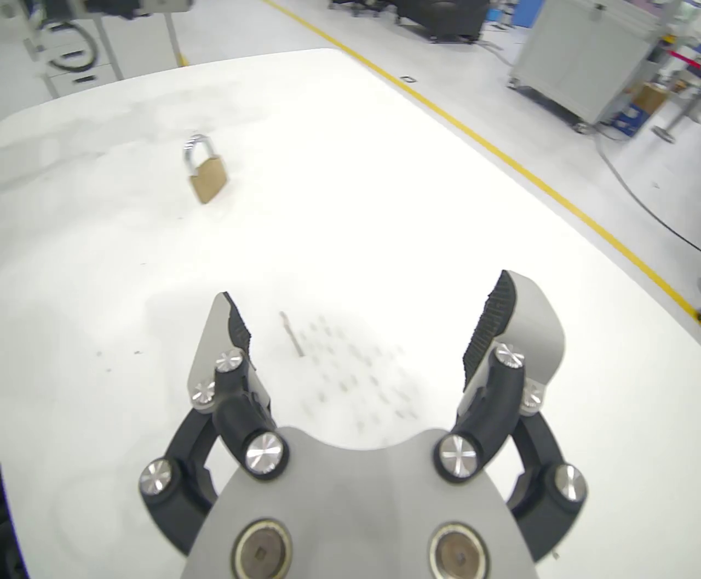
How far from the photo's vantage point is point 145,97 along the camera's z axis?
1.308 feet

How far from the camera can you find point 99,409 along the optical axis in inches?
6.84

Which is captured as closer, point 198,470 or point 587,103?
point 198,470

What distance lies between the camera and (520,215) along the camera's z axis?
13.22 inches

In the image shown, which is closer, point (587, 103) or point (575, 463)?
point (575, 463)

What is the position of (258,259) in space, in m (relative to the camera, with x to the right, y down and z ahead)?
(-0.090, -0.016, 0.253)

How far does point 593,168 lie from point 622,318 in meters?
2.318

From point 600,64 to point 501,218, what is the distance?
2.895 metres

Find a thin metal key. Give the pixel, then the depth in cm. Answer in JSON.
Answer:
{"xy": [291, 334], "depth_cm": 21.6}

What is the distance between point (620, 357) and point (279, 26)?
344.7 centimetres

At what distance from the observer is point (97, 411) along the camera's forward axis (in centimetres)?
17.3

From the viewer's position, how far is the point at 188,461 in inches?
2.76

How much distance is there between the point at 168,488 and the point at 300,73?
0.606 meters

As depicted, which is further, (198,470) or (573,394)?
(573,394)

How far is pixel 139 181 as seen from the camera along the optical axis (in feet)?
0.970

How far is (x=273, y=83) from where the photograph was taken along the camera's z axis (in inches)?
17.72

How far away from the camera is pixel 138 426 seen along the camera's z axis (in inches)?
6.74

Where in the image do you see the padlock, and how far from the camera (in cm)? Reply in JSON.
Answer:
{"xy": [208, 175], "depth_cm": 27.1}

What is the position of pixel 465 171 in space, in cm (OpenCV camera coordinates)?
(16.2, -14.8, 37.0)
